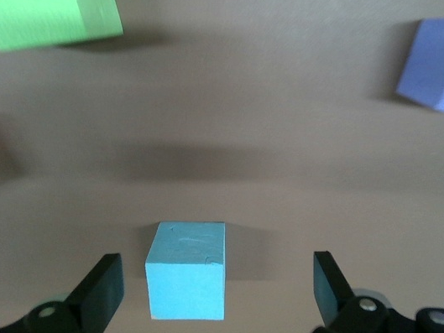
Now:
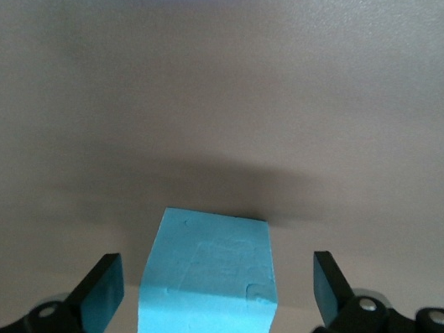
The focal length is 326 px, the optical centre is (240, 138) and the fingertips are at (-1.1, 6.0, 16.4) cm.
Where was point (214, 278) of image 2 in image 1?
[187, 256]
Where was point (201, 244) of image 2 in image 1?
[181, 239]
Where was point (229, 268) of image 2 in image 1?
[197, 250]
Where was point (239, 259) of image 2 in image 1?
[203, 245]
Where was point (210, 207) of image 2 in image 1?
[187, 219]
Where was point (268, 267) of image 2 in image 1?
[220, 247]
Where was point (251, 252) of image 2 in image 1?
[211, 241]
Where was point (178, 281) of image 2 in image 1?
[167, 259]
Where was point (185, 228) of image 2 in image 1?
[172, 232]
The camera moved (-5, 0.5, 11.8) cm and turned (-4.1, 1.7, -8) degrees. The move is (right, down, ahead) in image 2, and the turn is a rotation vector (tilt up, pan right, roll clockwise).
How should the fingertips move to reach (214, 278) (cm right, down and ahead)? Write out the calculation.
Match in image 1: (187, 256)
Lens distortion: small
Corrected for the turn = (187, 256) rotated by (4.1, -1.7, 8) degrees = (164, 222)
Disparity in y = 222 - 278 = -56 px
Pixels from centre = 222 - 138 = 84 px
Depth = (focal length * move down - pixels from centre * move ahead) / disparity = (326 * 0.5 - 84 * 11.8) / (-56) = (163 - 991.2) / (-56) = -828.2 / (-56) = 14.8 cm
Right of the camera = (x - centre x) * depth / focal length = (214 - 240) * 14.8 / 326 = -1.2 cm
Down from the camera = (y - centre y) * depth / focal length = (278 - 138) * 14.8 / 326 = 6.4 cm
From the fingertips = (right, down, depth) - fingertips = (-1.2, 6.4, 14.8) - (-1.1, 6.0, 16.4) = (-0.1, 0.4, -1.6) cm
Between the fingers? yes
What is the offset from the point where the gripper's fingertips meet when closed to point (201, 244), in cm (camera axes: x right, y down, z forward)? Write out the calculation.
Match in image 1: (181, 239)
Lens distortion: small
Corrected for the turn = (181, 239) rotated by (4.1, -1.7, 8) degrees = (160, 205)
Disparity in x = 160 - 201 = -41 px
Pixels from centre = 160 - 240 = -80 px
Depth = (focal length * move right - pixels from centre * move ahead) / disparity = (326 * (-5) - (-80) * 11.8) / (-41) = (-1630 - (-944)) / (-41) = -686 / (-41) = 16.7 cm
Right of the camera = (x - centre x) * depth / focal length = (201 - 240) * 16.7 / 326 = -2.0 cm
Down from the camera = (y - centre y) * depth / focal length = (244 - 138) * 16.7 / 326 = 5.4 cm
From the fingertips = (right, down, depth) - fingertips = (-2.0, 5.4, 16.7) - (-1.1, 6.0, 16.4) = (-0.9, -0.6, 0.3) cm
Between the fingers? yes
